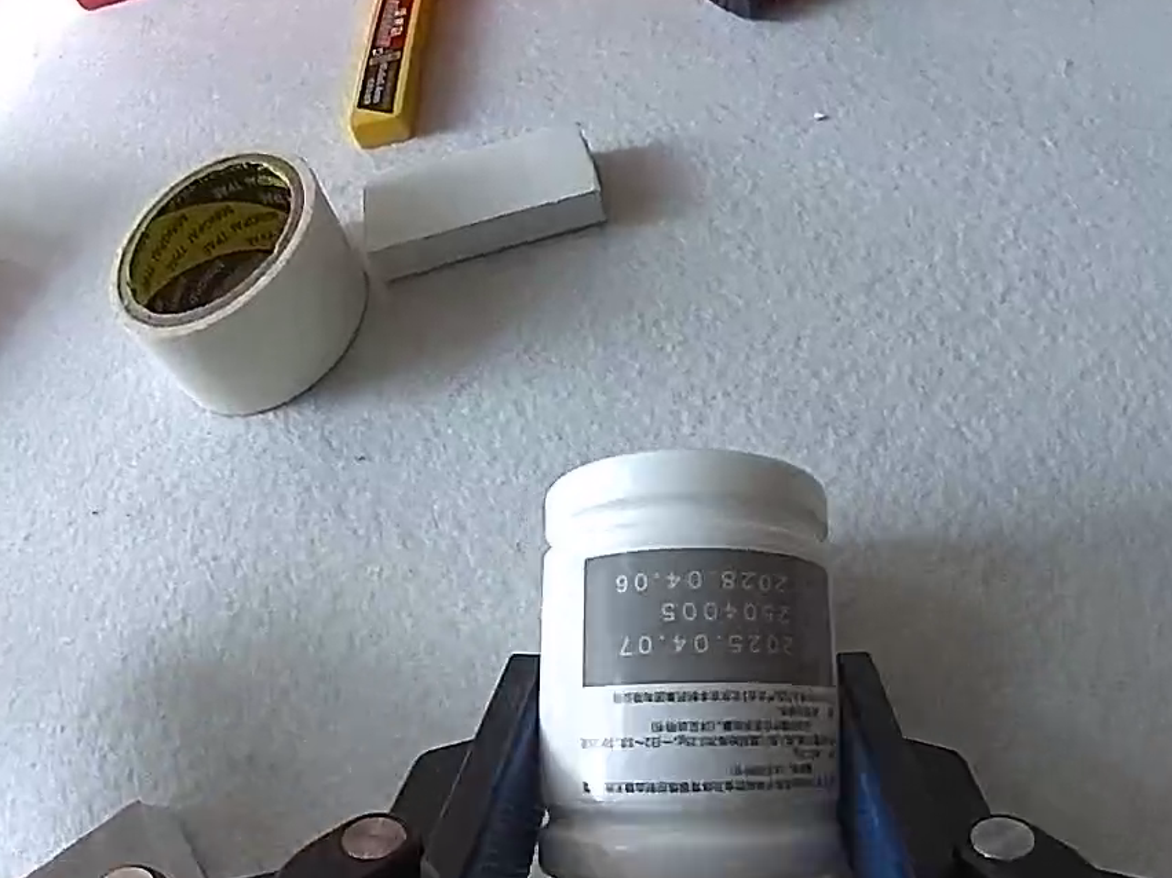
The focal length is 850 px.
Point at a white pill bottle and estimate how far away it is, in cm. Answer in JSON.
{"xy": [685, 708], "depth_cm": 9.0}
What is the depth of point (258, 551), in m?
0.143
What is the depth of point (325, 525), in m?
0.145
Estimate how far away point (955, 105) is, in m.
0.184
